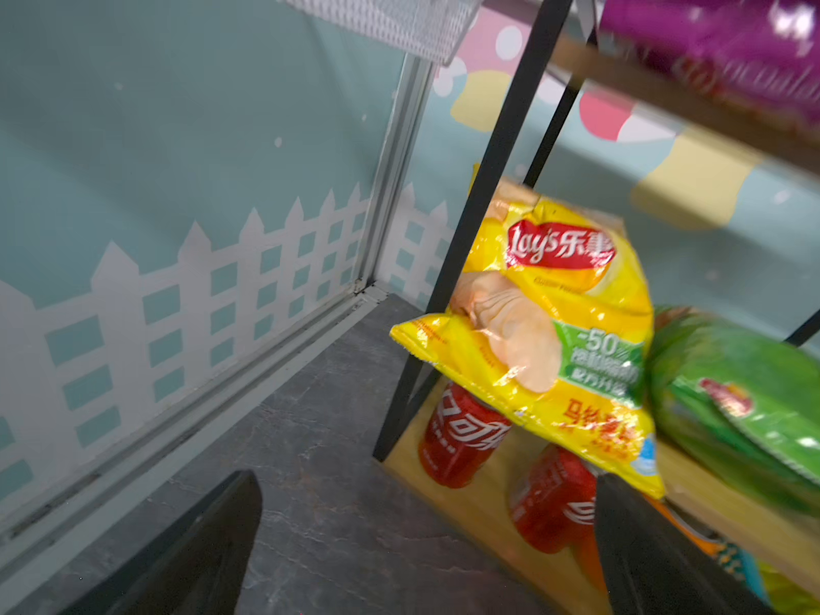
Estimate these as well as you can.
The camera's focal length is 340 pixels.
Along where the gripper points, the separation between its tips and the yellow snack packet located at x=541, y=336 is 4.4 in.
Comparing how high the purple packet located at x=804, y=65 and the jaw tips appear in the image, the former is higher.
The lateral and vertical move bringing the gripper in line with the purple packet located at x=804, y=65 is 5.0 in to the right and 4.0 in up.
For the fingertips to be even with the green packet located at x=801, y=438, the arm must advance 1.5 in.
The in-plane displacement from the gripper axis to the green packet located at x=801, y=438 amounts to 6.2 in to the right and 1.0 in down.
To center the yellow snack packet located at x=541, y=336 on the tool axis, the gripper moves 2.9 in to the right and 1.0 in down.
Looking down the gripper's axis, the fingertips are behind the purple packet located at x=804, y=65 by 2.7 in.
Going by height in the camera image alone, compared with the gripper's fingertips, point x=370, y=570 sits lower.
